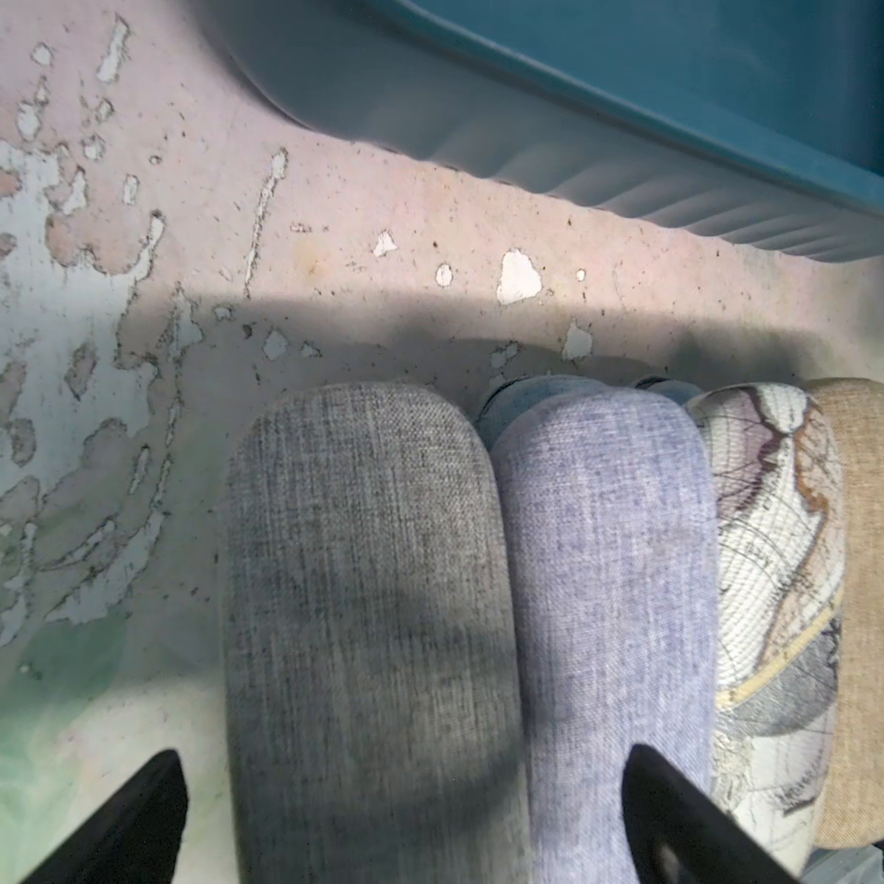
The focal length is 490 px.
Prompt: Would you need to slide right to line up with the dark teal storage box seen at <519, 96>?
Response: yep

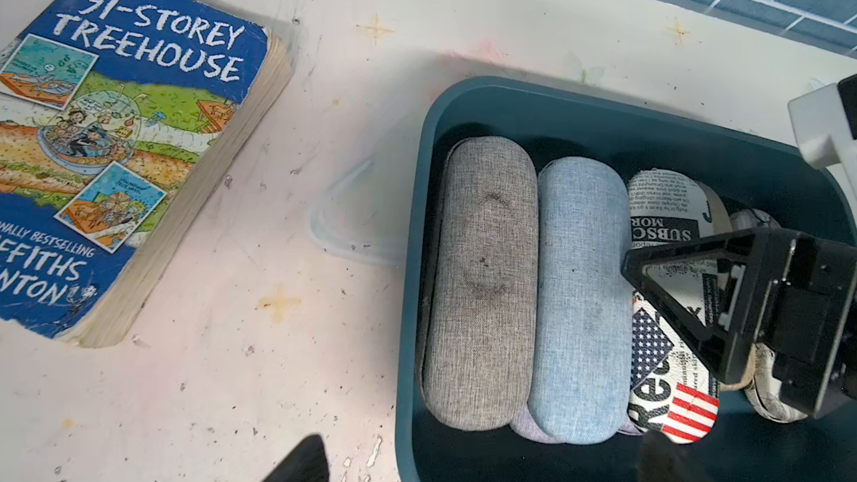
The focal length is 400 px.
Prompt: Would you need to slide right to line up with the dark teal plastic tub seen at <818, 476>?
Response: yep

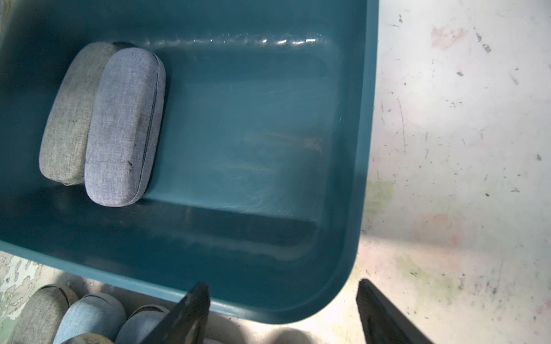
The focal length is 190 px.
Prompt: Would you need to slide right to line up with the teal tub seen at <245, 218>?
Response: nope

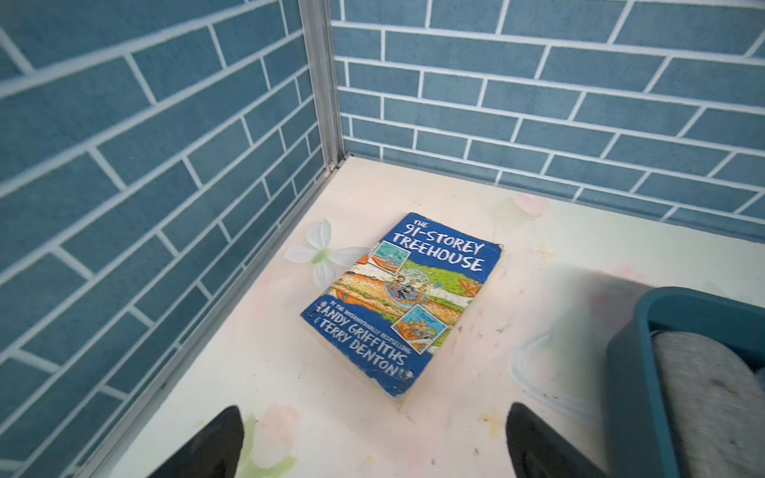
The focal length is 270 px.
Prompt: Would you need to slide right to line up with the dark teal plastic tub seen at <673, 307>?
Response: yep

